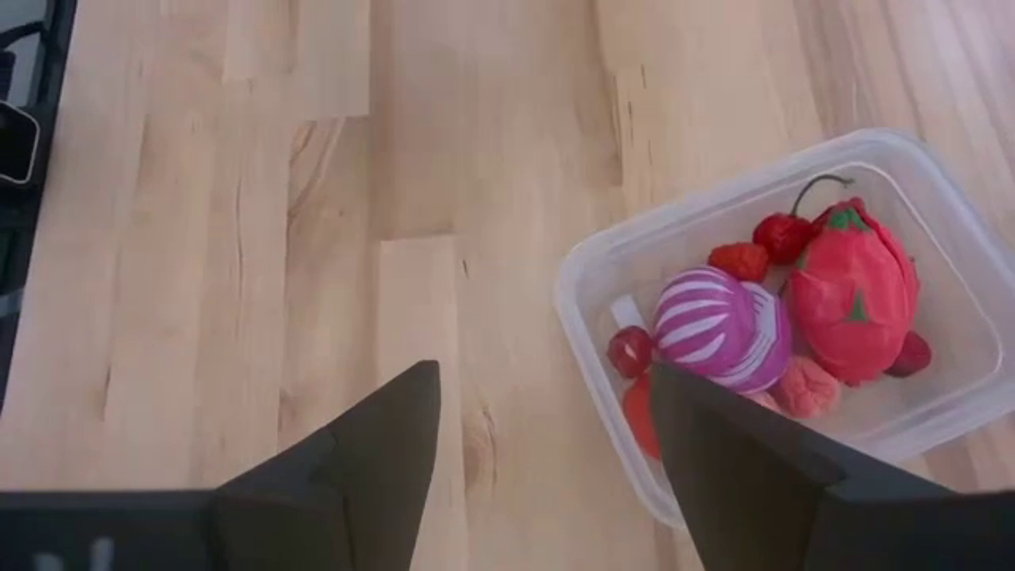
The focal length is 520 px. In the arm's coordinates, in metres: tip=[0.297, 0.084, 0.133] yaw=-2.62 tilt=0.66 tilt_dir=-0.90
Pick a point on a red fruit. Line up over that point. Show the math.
Red fruit: pixel (628, 351)
Spot straight below the gripper: (559, 413)
Offset right in the image ≈ 0.032 m
Offset up in the image ≈ 0.026 m
Image right, in the arm's axes = (cos(yaw), sin(yaw)) = (cos(-2.62), sin(-2.62)) = (-0.867, -0.498)
Image up, in the arm's axes = (-sin(yaw), cos(yaw)) = (0.498, -0.867)
Move = offset right × image right + offset up × image up = 0.032 × (-0.867, -0.498) + 0.026 × (0.498, -0.867) = (-0.015, -0.038) m
Target = tip + move = (0.297, 0.084) + (-0.015, -0.038) = (0.282, 0.046) m
Distance to move = √((-0.015)² + (-0.038)²) = 0.041 m
Lined up already (within 0.02 m)? 0.041 ≥ 0.02, so no
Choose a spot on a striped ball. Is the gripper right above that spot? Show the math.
Striped ball: pixel (706, 303)
Spot straight below the gripper: (559, 413)
Offset right in the image ≈ 0.062 m
Offset up in the image ≈ 0.042 m
Image right, in the arm's axes = (cos(yaw), sin(yaw)) = (cos(-2.62), sin(-2.62)) = (-0.867, -0.498)
Image up, in the arm's axes = (-sin(yaw), cos(yaw)) = (0.498, -0.867)
Move = offset right × image right + offset up × image up = 0.062 × (-0.867, -0.498) + 0.042 × (0.498, -0.867) = (-0.033, -0.067) m
Target = tip + move = (0.297, 0.084) + (-0.033, -0.067) = (0.264, 0.017) m
Distance to move = √((-0.033)² + (-0.067)²) = 0.075 m
Lined up (within 0.02 m)? 0.075 ≥ 0.02, so no
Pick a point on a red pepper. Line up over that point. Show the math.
Red pepper: pixel (784, 232)
Spot straight below the gripper: (559, 413)
Offset right in the image ≈ 0.107 m
Offset up in the image ≈ 0.079 m
Image right, in the arm's axes = (cos(yaw), sin(yaw)) = (cos(-2.62), sin(-2.62)) = (-0.867, -0.498)
Image up, in the arm's axes = (-sin(yaw), cos(yaw)) = (0.498, -0.867)
Move = offset right × image right + offset up × image up = 0.107 × (-0.867, -0.498) + 0.079 × (0.498, -0.867) = (-0.053, -0.122) m
Target = tip + move = (0.297, 0.084) + (-0.053, -0.122) = (0.244, -0.038) m
Distance to move = √((-0.053)² + (-0.122)²) = 0.133 m
Lined up already (within 0.02 m)? 0.133 ≥ 0.02, so no
